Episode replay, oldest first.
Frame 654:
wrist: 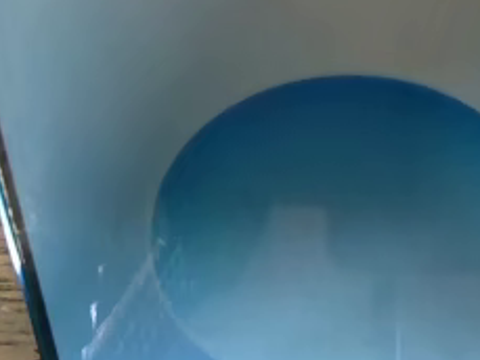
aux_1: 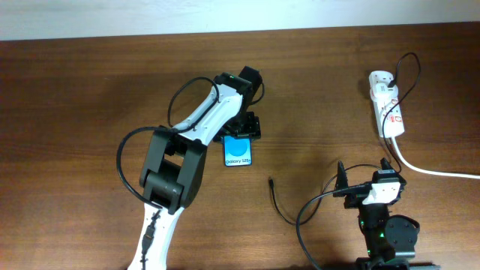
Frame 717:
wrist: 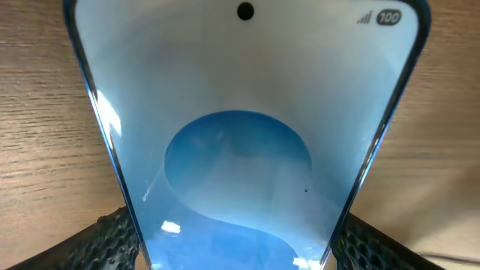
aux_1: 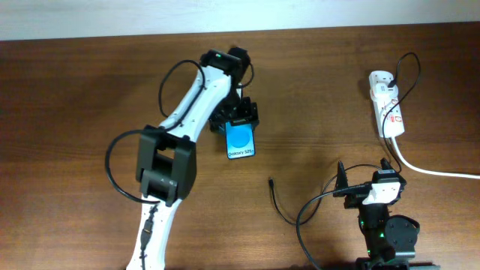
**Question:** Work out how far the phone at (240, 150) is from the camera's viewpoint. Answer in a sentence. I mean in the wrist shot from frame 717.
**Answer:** The distance between the lens and the phone at (240, 150) is 0.070 metres.

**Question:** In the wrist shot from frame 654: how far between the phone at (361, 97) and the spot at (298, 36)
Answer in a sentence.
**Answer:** The segment joining the phone at (361, 97) and the spot at (298, 36) has a length of 0.008 metres.

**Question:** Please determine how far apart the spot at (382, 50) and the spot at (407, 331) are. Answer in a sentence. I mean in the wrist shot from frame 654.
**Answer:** Between the spot at (382, 50) and the spot at (407, 331), the distance is 0.034 metres.

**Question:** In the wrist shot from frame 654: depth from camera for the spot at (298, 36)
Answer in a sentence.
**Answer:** The estimated depth of the spot at (298, 36) from the camera is 0.062 metres.

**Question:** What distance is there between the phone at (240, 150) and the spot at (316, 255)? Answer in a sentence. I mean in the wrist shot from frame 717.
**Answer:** As the crow flies, the phone at (240, 150) to the spot at (316, 255) is 0.056 metres.

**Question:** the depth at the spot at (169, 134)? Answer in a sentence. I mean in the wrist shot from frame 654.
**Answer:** In camera coordinates, the spot at (169, 134) has a depth of 0.070 metres.

